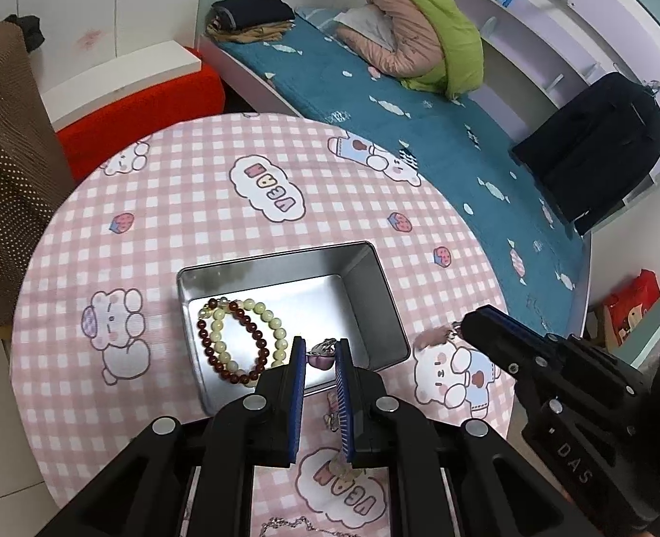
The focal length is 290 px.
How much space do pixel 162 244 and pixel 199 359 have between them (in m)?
0.108

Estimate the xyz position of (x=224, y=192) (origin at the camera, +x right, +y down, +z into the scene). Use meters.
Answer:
(-0.105, -0.077, 0.275)

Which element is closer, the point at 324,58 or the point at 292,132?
the point at 292,132

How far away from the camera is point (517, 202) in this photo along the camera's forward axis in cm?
101.7

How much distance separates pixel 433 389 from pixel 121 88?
45.22 inches

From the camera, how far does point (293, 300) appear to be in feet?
0.832

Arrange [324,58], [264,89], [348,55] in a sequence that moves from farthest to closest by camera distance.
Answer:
[348,55] > [324,58] > [264,89]

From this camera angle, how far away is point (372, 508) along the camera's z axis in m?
0.196

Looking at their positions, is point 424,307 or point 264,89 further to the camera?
point 264,89

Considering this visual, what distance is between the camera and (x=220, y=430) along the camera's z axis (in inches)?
2.51

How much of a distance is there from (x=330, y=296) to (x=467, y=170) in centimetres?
94.0

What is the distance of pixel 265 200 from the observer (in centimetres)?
28.6

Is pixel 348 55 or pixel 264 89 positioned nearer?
pixel 264 89

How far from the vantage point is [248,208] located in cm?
27.7

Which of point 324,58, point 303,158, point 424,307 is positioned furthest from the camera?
point 324,58

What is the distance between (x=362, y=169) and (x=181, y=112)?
0.951 meters

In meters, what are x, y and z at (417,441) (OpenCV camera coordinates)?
(0.022, 0.043, 0.062)

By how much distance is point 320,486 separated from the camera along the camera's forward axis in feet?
0.637

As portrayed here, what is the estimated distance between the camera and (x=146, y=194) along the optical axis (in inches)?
9.61

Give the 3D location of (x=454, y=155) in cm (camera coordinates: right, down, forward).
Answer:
(46.6, -42.2, 97.2)

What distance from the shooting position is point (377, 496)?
203 mm

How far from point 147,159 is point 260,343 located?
23.2 centimetres
